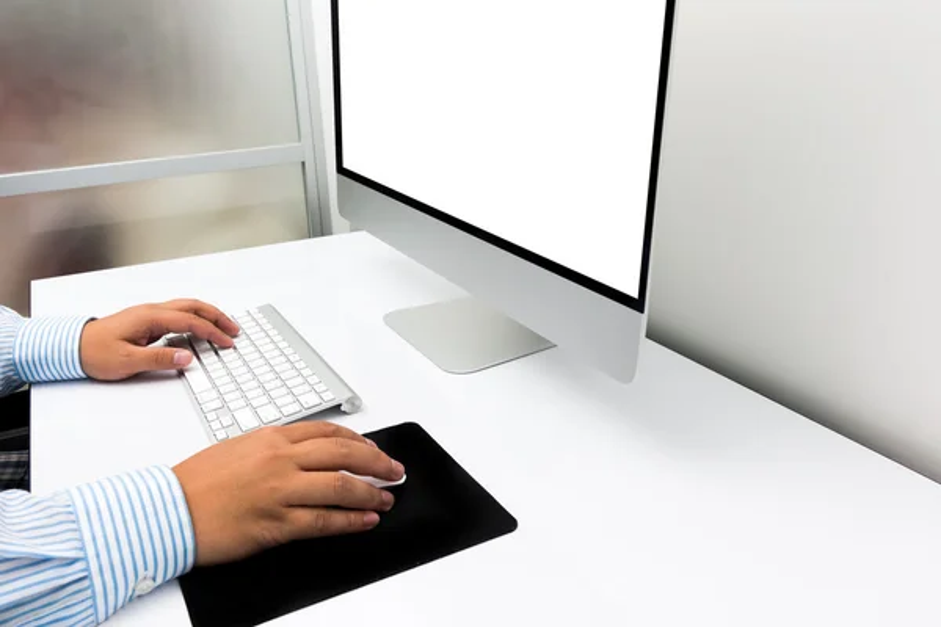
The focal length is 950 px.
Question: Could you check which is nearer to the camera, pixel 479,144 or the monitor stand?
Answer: pixel 479,144

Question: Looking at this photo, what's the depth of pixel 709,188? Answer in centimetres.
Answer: 105.7

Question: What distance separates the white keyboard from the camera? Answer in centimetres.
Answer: 99.1

